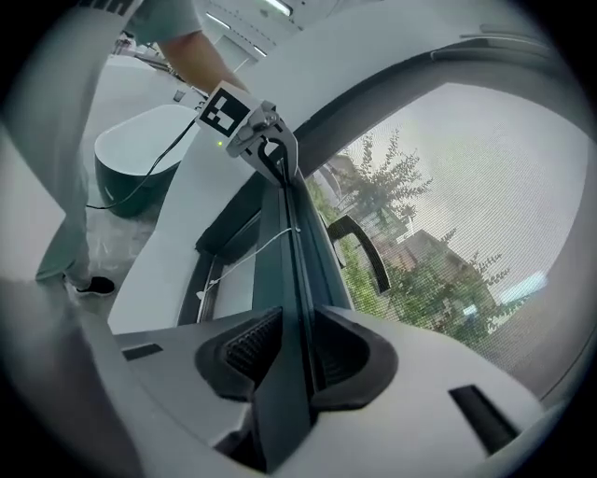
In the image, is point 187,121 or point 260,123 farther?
point 187,121

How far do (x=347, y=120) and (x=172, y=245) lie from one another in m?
0.955

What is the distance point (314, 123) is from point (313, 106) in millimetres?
55

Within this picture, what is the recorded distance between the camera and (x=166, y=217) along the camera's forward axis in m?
0.530

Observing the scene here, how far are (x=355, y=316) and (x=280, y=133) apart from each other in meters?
0.258

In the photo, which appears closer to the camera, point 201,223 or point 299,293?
point 299,293

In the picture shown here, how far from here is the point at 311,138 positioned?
389 millimetres

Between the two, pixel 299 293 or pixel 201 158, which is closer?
pixel 299 293

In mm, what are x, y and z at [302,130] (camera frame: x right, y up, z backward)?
(21, 340, -392)

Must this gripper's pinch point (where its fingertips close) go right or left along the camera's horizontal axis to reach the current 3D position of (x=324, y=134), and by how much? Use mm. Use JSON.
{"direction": "right", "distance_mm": 93}

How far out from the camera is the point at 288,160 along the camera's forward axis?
23.4 cm

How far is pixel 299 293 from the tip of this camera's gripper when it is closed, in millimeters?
20

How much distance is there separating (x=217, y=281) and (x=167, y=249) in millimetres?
319

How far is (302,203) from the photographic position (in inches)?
7.62

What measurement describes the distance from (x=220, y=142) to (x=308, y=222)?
17.3cm

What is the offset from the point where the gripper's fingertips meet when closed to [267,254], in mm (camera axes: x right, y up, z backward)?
(-30, 30, -73)

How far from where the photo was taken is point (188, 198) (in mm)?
494

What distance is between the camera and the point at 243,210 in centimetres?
57.8

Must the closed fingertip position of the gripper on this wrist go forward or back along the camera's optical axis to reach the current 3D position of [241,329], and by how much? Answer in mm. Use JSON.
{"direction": "back", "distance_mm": 40}

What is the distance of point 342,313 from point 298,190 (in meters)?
0.185

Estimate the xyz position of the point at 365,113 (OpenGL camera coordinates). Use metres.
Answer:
(0.213, 0.380, -0.330)

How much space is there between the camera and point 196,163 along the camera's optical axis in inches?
16.14

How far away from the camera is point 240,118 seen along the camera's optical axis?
15.3 centimetres

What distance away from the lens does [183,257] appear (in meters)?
0.644

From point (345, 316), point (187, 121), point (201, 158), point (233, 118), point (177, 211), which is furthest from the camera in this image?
point (187, 121)

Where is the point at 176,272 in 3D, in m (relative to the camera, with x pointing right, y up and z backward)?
(-0.599, -0.180, -0.576)

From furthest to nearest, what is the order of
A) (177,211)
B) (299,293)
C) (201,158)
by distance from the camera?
(177,211)
(201,158)
(299,293)
